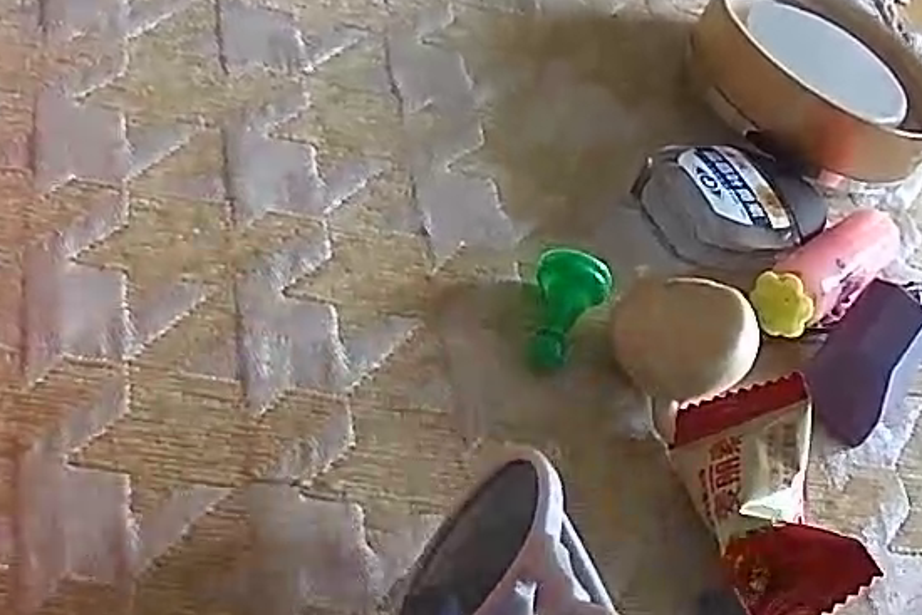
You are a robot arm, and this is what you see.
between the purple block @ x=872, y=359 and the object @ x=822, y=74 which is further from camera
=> The object @ x=822, y=74
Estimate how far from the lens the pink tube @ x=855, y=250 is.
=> 29.6 centimetres
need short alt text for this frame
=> Small household items on patterned fabric
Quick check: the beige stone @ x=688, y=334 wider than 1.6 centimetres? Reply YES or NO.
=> YES
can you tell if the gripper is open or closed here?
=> No, the gripper's jaws aren't clearly visible, so I can't tell.
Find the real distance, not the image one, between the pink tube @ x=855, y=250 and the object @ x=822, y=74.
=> 6.5 centimetres
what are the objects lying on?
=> They're on a tan and off-white patterned fabric surface.
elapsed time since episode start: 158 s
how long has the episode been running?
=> 158 s
